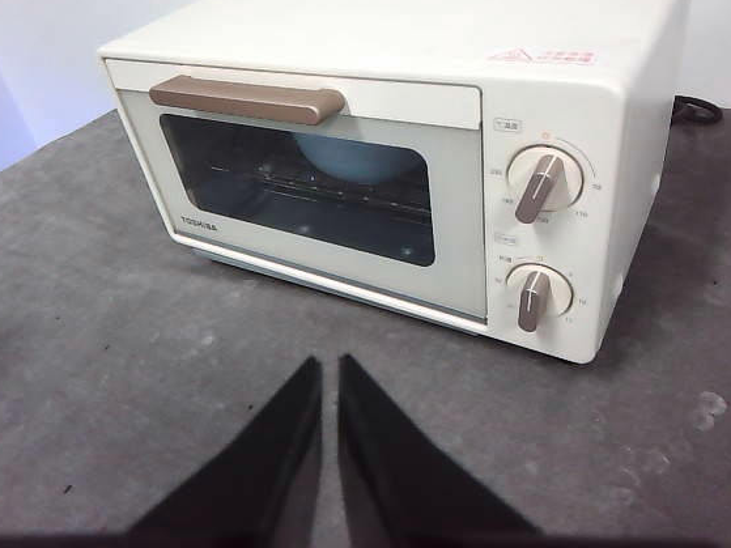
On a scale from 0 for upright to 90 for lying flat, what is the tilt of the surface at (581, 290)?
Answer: 0°
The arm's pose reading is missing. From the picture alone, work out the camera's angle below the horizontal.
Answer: 39°
